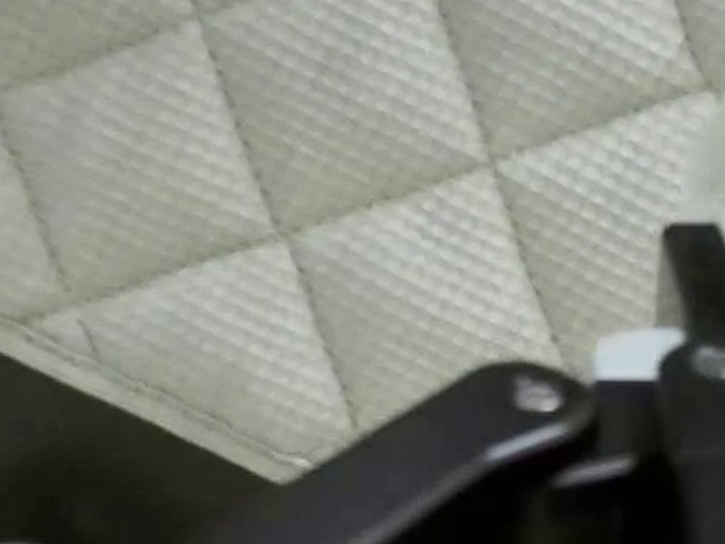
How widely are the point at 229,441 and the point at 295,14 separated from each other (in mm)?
105

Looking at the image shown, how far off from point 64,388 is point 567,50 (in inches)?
5.91

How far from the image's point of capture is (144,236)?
0.310 meters

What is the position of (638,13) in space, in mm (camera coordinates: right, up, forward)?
(62, 59, 284)

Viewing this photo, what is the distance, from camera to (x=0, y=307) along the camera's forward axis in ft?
1.049

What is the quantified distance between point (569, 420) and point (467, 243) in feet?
0.609

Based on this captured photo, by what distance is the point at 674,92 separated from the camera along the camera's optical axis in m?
0.290

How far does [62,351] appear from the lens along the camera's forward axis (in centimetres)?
32.2

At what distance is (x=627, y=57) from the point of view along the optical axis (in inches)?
11.28

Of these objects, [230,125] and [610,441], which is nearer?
[610,441]

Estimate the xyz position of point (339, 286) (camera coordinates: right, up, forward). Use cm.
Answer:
(-0.5, -0.3, 30.7)

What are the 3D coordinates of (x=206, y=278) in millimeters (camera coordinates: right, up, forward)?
(-36, -1, 311)

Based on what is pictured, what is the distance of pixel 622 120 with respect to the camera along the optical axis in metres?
0.292

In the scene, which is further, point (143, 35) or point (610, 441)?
point (143, 35)

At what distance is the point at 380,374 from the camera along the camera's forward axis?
0.312m

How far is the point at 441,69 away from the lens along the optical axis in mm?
293

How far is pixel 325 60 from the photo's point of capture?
29.4 centimetres

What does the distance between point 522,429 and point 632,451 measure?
0.54 inches

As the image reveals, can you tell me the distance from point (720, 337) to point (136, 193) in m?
0.199

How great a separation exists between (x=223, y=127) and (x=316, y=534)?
0.209 meters
